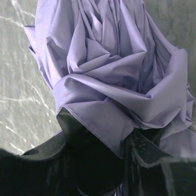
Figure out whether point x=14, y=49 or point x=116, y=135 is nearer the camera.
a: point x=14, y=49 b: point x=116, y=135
b
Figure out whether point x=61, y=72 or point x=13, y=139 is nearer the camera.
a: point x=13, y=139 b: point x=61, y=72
b
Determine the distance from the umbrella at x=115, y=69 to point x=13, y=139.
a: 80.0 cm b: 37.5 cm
b
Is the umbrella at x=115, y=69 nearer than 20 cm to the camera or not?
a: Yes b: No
a
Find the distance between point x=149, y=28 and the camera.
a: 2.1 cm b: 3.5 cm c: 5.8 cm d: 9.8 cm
d
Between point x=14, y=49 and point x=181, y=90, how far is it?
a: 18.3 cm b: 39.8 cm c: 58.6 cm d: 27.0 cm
d
